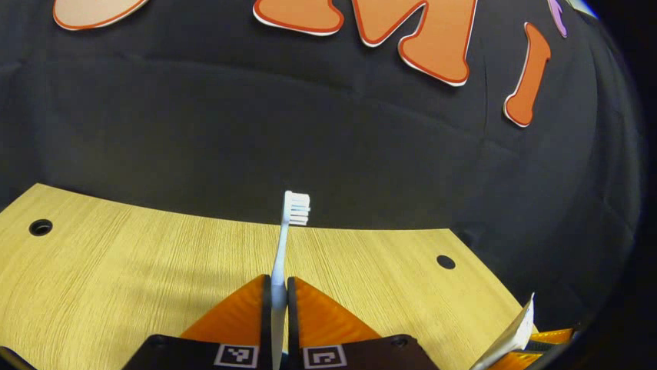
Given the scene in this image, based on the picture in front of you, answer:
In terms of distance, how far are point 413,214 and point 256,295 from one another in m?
0.526

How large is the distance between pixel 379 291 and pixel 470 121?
0.428m

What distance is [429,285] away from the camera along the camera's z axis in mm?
420

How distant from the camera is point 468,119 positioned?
461 millimetres

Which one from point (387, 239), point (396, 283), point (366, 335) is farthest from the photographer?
point (387, 239)

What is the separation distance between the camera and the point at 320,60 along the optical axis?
329 mm

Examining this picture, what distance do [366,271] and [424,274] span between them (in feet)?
0.445

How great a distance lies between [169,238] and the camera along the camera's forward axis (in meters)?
0.341

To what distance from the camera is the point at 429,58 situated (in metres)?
0.366

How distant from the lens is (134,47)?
220 millimetres

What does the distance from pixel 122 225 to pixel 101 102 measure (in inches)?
9.79

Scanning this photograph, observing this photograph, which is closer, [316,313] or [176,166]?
[316,313]

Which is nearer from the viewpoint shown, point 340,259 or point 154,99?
point 154,99

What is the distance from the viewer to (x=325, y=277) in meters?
0.383

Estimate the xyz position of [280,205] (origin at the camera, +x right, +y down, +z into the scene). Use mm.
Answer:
(-90, 45, 452)

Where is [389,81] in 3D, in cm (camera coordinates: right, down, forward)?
(11.3, -19.6, 37.9)

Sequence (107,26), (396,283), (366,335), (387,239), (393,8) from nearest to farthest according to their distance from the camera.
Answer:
(366,335) → (107,26) → (393,8) → (396,283) → (387,239)

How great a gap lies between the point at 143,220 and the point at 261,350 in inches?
16.59

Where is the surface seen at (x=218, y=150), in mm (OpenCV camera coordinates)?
(-173, -62, 358)

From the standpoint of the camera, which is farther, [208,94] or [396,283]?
[396,283]

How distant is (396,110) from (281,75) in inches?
8.43

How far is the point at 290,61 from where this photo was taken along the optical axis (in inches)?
12.49

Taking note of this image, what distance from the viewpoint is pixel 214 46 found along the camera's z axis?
269 mm
